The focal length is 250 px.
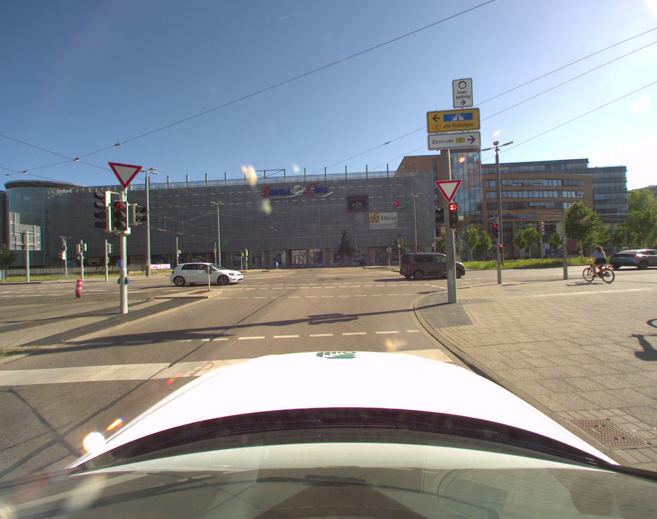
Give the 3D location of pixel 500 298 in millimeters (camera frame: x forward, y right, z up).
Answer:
(8127, 5553, -1320)

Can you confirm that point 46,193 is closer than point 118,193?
No

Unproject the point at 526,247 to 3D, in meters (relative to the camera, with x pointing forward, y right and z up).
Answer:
(66.95, 52.54, 2.69)

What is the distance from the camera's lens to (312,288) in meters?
12.4

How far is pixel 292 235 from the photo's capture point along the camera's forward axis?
208 ft

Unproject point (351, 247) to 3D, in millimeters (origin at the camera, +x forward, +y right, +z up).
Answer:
(53163, 3899, 2310)

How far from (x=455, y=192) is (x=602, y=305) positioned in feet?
15.5

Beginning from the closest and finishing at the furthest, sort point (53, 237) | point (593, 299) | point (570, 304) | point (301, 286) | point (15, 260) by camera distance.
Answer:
point (570, 304) < point (593, 299) < point (301, 286) < point (15, 260) < point (53, 237)

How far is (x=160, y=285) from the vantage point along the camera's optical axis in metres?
16.3

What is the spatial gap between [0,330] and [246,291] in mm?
7104

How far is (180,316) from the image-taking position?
22.0 feet

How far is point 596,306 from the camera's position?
20.5ft

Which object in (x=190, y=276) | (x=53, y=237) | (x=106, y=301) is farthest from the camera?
(x=53, y=237)

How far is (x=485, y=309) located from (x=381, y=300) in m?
3.38

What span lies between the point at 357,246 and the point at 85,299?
181 feet

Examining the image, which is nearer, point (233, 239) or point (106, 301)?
point (106, 301)

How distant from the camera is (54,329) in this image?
5469mm

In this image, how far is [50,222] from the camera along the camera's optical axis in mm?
67038

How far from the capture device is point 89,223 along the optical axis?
66.5 metres

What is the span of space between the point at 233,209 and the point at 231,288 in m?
56.8

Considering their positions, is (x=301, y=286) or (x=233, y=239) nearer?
(x=301, y=286)

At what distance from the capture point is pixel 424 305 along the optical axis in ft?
25.2

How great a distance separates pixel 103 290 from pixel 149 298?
8146 millimetres
